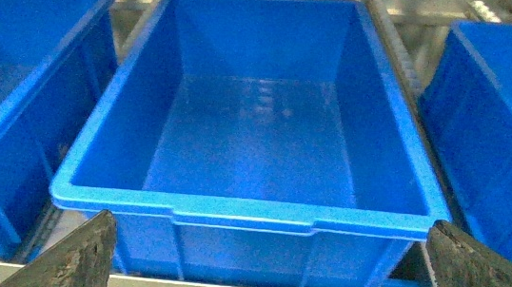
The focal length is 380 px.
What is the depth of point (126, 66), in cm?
50.3
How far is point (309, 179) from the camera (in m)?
0.576
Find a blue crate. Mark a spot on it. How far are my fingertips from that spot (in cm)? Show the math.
Where the fingertips would meet: at (266, 224), depth ≈ 10.2 cm
Blue crate: at (249, 147), depth ≈ 63.0 cm
Ahead = object depth - fingertip depth = 63.0 - 10.2 = 52.8 cm
Right of the fingertips ≈ 1.8 cm
Down from the fingertips ≈ -1.6 cm
Total distance = √(ahead² + right² + down²) = √(52.8² + 1.8² + (-1.6)²) = 52.9 cm
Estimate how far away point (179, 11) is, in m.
0.716
